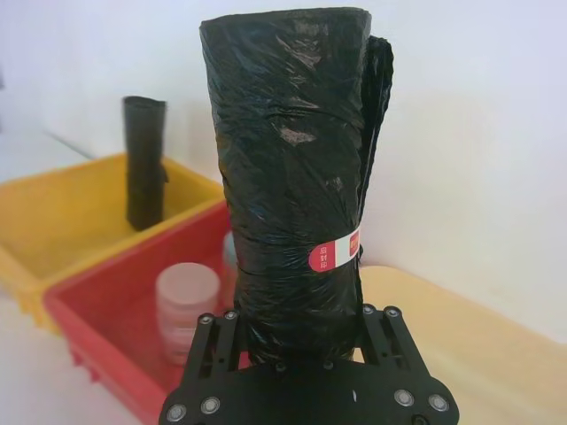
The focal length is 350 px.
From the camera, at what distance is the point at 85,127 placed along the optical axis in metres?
0.57

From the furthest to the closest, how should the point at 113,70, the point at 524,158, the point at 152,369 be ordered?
the point at 113,70
the point at 152,369
the point at 524,158

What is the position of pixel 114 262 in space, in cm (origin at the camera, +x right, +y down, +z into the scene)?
(-14.9, 4.4, 30.3)

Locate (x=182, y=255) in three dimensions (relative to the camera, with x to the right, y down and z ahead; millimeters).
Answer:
(-112, 47, 378)

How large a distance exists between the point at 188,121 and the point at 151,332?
262 millimetres

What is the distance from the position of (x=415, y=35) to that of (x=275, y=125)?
0.808 ft

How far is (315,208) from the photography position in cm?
10.9

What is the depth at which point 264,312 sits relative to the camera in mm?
129

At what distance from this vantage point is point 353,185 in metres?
0.11

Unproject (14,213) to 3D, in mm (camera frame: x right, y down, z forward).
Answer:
(-298, 1, 380)

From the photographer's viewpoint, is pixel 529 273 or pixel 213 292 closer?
pixel 213 292

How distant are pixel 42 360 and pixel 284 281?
0.28 meters

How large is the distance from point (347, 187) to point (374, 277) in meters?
0.27

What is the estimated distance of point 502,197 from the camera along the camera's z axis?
11.54 inches

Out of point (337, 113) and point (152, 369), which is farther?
point (152, 369)

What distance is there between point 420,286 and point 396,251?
0.136 feet

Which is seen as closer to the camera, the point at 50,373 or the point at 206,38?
the point at 206,38

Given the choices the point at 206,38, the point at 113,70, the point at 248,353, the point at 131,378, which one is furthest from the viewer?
the point at 113,70

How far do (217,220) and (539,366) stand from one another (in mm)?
353

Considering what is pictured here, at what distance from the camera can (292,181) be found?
0.10 metres

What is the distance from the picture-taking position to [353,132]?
0.11 m

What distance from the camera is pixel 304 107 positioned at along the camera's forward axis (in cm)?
9.5

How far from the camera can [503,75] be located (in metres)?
0.26
